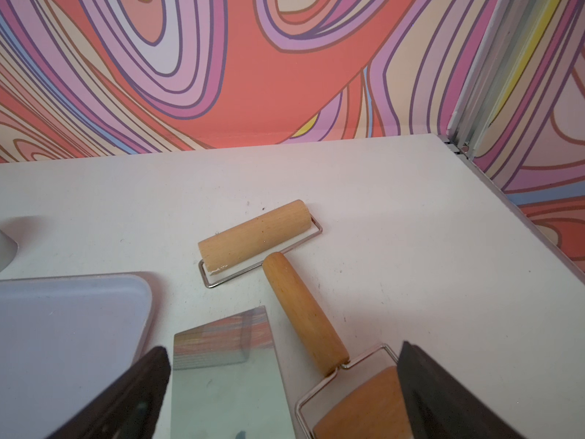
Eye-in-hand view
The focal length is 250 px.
camera depth of pixel x=440, y=126 (centimeters): 41.2
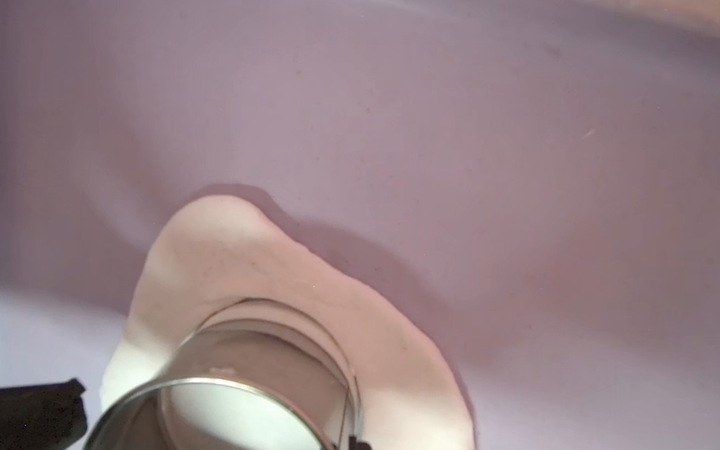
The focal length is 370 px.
camera depth of pixel x=276, y=134 (centimeters): 11.1
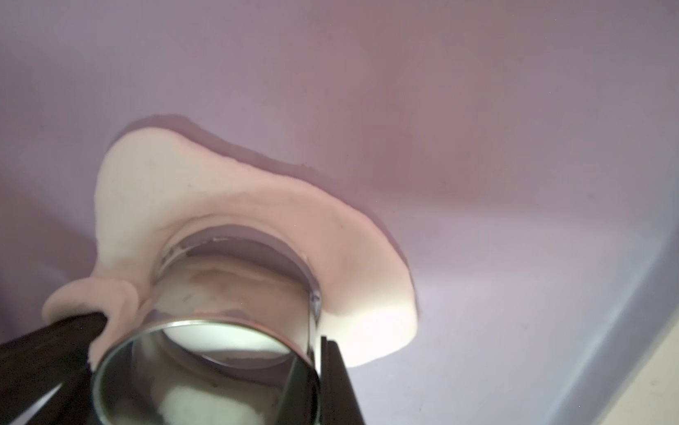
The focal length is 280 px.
camera depth of pixel x=412, y=70 (centimeters): 8.1
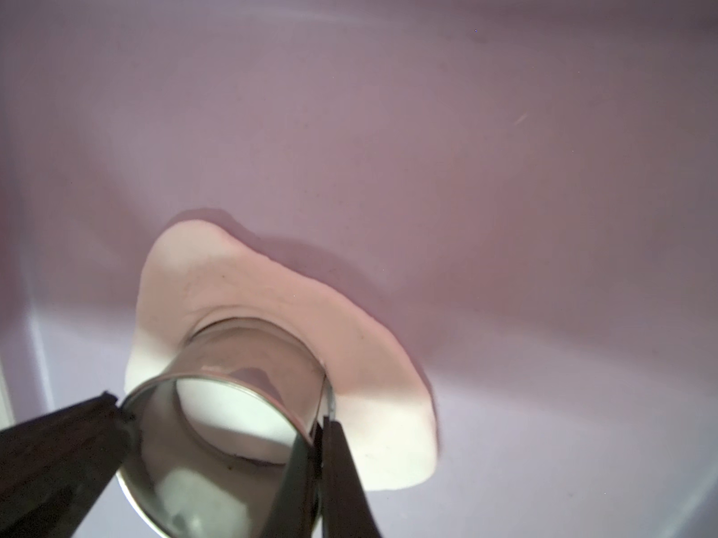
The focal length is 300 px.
camera depth of pixel x=402, y=299 (centimeters): 10.5
